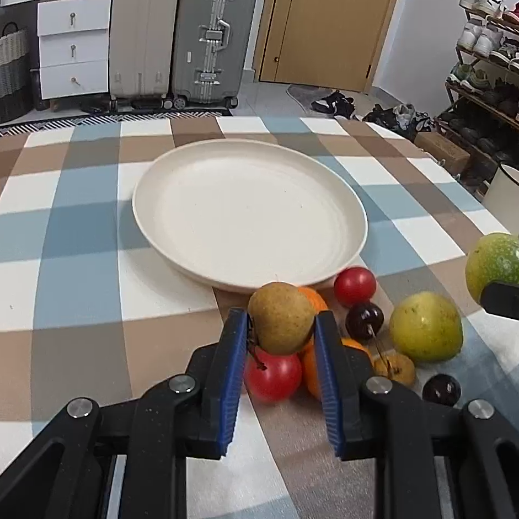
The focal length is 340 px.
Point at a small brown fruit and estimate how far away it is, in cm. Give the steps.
Location: (282, 312)
Endpoints: (272, 282), (295, 353)
Apparent size = sqrt((295 - 272)**2 + (353 - 282)**2) = 75 px
Real size ~ 2.8 cm
Distance = focal length * real size / apparent size = 340 * 2.8 / 75 = 12.7 cm
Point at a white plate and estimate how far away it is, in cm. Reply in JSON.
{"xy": [241, 215], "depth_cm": 29.9}
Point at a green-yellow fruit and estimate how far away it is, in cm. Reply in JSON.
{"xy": [499, 257], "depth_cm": 16.3}
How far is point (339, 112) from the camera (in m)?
1.809
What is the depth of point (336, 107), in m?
1.817
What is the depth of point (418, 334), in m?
0.191
